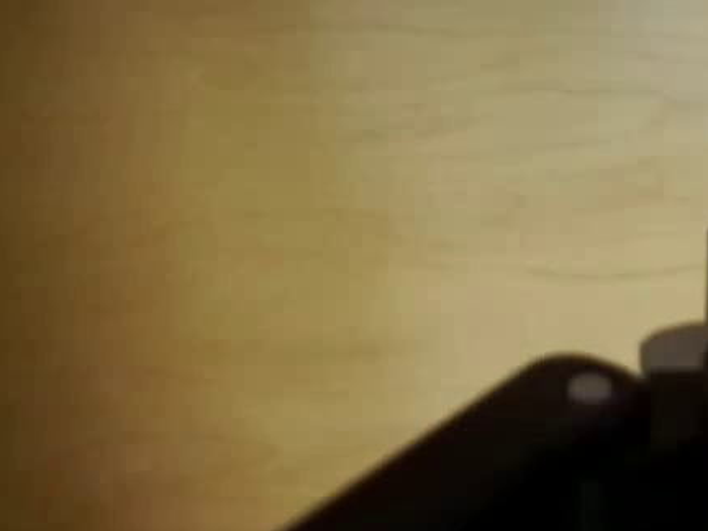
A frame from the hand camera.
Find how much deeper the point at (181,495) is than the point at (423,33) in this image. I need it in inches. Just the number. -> 3.6
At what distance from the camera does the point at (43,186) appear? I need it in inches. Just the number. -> 13.9
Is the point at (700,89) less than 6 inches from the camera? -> Nope
